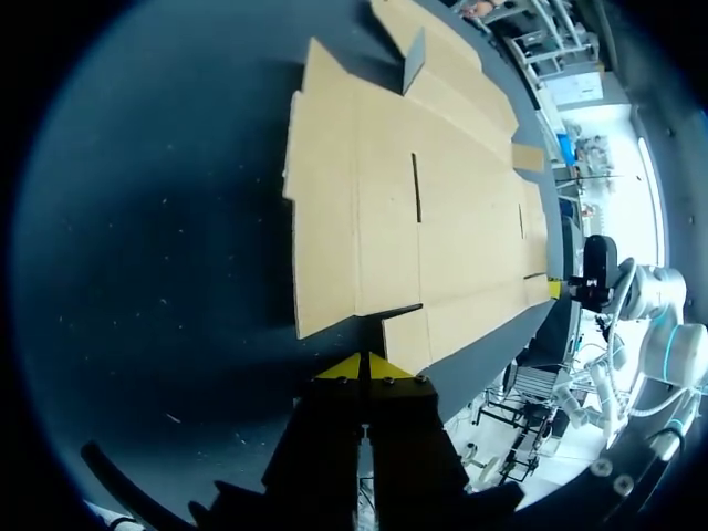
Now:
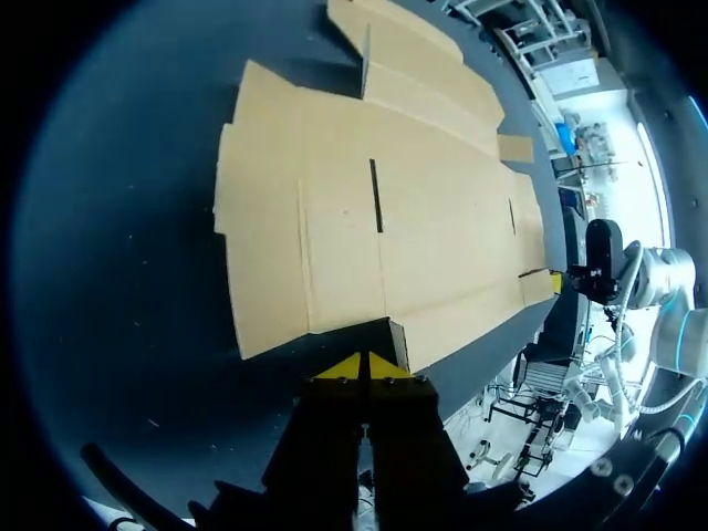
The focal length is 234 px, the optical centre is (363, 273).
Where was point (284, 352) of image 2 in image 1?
[329, 333]
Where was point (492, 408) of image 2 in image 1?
[481, 411]
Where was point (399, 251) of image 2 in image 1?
[434, 242]
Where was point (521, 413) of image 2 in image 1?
[509, 417]
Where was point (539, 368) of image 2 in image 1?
[529, 374]
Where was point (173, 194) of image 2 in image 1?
[221, 157]
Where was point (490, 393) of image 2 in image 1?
[480, 396]
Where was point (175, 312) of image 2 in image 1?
[213, 286]
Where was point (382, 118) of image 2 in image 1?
[420, 117]
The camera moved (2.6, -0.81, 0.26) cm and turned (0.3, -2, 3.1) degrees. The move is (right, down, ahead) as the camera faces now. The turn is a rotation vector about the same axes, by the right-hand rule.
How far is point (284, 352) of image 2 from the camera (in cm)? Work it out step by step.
Same point in image 1: (329, 333)
Lens distortion: too large to triangulate
Depth ≈ 9.8 cm
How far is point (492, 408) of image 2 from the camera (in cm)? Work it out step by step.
Same point in image 1: (481, 411)
Lens distortion: too large to triangulate
Depth ≈ 161.8 cm
